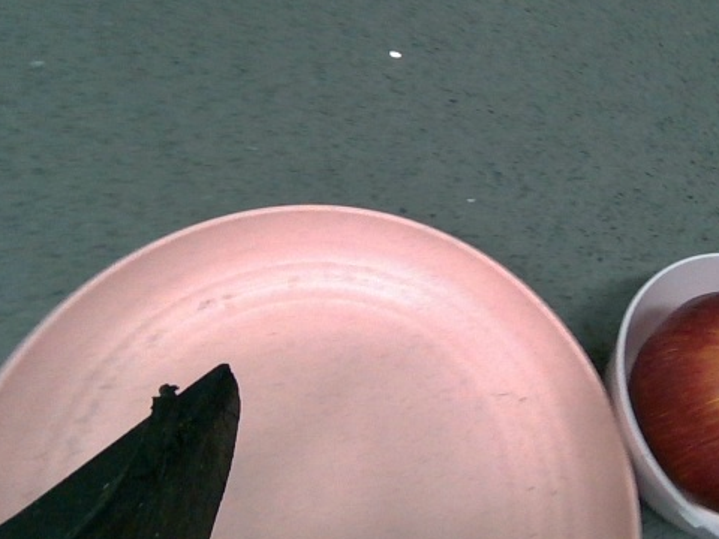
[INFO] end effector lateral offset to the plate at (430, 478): left: 0.9 centimetres
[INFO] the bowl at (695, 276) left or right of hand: right
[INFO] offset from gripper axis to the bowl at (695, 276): right: 9.9 centimetres, down: 5.3 centimetres
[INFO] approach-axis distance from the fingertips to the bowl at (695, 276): 13.2 centimetres
